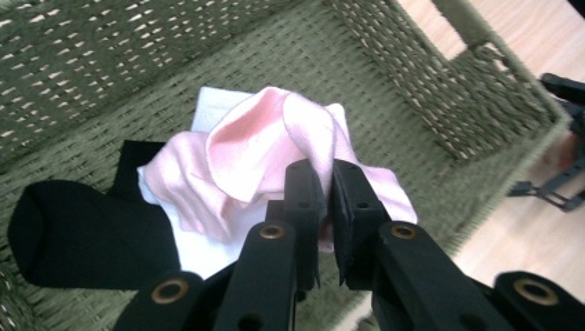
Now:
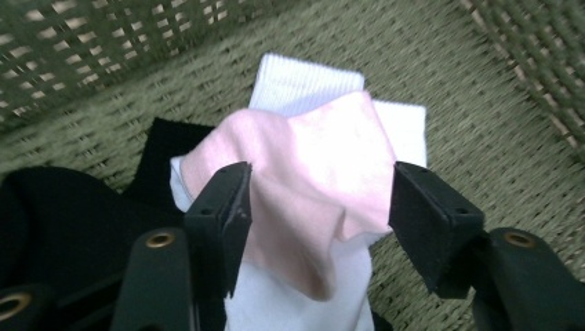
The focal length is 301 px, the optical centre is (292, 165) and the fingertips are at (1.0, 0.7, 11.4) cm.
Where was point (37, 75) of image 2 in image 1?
[38, 117]
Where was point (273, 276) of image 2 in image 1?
[208, 237]
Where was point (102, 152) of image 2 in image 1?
[88, 167]
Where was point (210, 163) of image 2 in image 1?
[162, 169]
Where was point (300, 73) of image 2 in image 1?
[227, 99]
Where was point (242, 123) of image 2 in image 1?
[180, 141]
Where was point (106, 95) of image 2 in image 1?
[88, 126]
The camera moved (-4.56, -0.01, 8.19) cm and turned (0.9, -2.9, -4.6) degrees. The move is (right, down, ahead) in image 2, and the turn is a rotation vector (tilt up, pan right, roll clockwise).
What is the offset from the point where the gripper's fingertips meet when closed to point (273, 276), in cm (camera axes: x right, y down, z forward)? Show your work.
Same point in image 1: (208, 237)
Lens distortion: small
Without the rotation = (208, 237) rotated by (-0.9, 2.9, 4.6) degrees = (218, 235)
Parallax in x = 218 - 273 = -55 px
Pixels from centre = 218 - 292 = -74 px
Depth = (focal length * move right - pixels from centre * move ahead) / parallax = (301 * (-4.56) - (-74) * 8.19) / (-55) = (-1372.56 - (-606.06)) / (-55) = -766.5 / (-55) = 13.9 cm
Right of the camera = (x - centre x) * depth / focal length = (273 - 292) * 13.9 / 301 = -0.9 cm
Down from the camera = (y - centre y) * depth / focal length = (276 - 165) * 13.9 / 301 = 5.1 cm
Offset = (right, down, depth) - fingertips = (-0.9, 5.1, 13.9) - (1.0, 0.7, 11.4) = (-1.9, 4.4, 2.5) cm
Between the fingers? no
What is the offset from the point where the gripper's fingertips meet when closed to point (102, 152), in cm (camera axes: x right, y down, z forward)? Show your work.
Same point in image 1: (88, 167)
Lens distortion: small
Without the rotation = (88, 167) rotated by (-0.9, 2.9, 4.6) degrees = (110, 156)
Parallax in x = 110 - 102 = 8 px, too small to triangulate
Estimated depth: about 18.0 cm
Right of the camera = (x - centre x) * depth / focal length = (102 - 292) * 18.0 / 301 = -11.4 cm
Down from the camera = (y - centre y) * depth / focal length = (152 - 165) * 18.0 / 301 = -0.8 cm
Offset = (right, down, depth) - fingertips = (-11.4, -0.8, 18.0) - (1.0, 0.7, 11.4) = (-12.4, -1.5, 6.6) cm
Between the fingers? no
